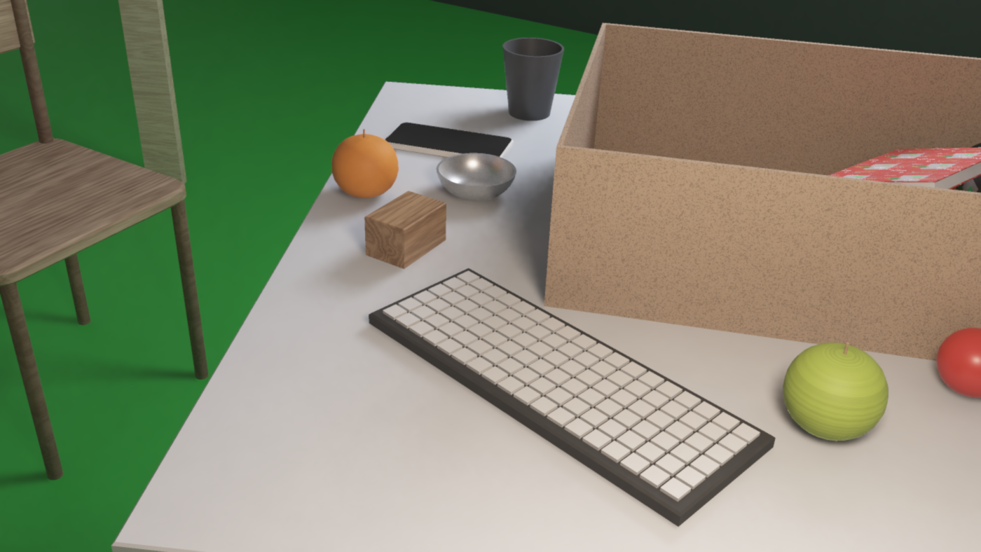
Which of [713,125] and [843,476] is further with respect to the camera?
[713,125]

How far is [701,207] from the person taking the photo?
2.901 ft

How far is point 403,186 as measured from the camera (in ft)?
3.905

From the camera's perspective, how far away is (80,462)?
1905 mm

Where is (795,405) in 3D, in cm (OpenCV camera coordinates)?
(24.5, 10.5, 79.0)

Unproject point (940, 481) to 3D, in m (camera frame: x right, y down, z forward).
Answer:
(0.353, 0.161, 0.771)

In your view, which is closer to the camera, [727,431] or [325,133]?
[727,431]

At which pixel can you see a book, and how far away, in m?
[920, 167], 1.030 m

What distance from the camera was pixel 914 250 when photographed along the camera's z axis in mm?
864

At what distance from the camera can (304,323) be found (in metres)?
0.928

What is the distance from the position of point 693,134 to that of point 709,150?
0.031m

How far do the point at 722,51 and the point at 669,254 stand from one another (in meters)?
0.404

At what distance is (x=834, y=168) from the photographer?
49.17 inches

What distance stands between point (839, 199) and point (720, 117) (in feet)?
1.359

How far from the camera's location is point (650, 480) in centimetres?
73.5

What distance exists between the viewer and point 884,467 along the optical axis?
783 millimetres

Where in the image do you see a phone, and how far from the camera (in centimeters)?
[446, 141], 129.4 centimeters

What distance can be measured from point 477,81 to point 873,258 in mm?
3077

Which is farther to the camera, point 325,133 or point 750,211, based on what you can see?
point 325,133
